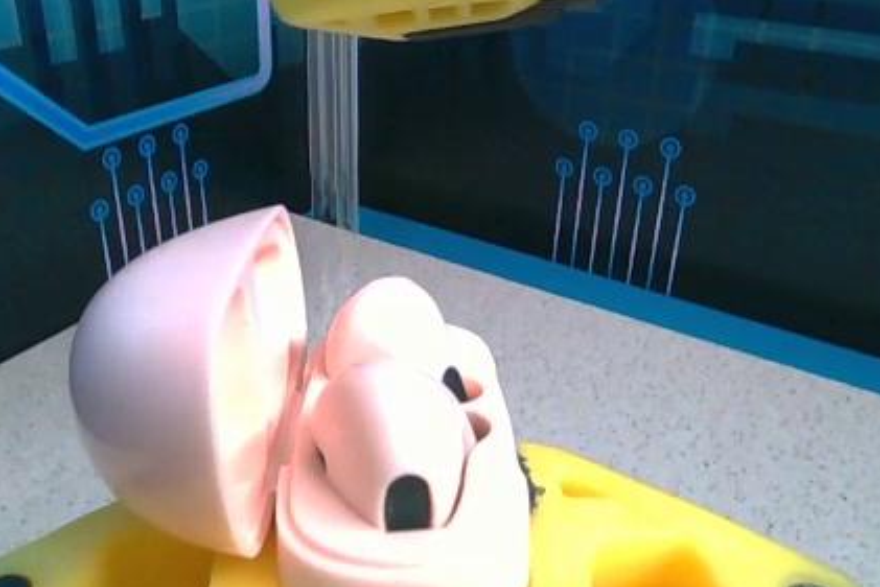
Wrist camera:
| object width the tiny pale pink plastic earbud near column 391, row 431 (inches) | 0.5 |
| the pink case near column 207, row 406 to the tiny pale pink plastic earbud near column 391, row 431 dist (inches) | 0.5 |
